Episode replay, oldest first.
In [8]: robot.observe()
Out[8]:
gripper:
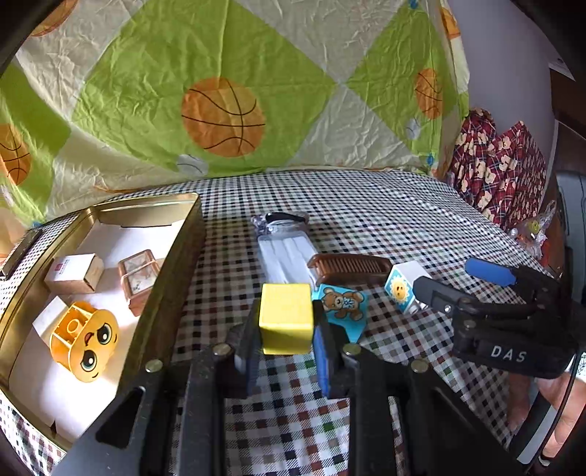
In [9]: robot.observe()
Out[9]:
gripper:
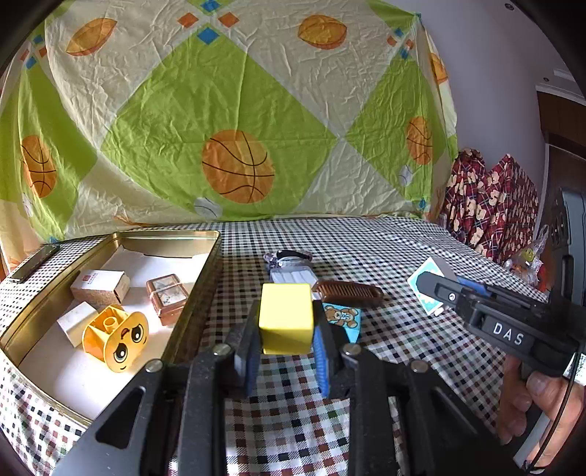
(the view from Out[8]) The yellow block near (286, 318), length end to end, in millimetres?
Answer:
37 mm
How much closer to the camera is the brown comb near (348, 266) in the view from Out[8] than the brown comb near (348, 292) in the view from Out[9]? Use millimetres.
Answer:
43 mm
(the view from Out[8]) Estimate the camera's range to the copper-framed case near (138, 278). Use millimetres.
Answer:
170 mm
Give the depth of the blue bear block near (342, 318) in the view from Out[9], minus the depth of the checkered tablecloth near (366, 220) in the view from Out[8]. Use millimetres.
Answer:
-127 mm
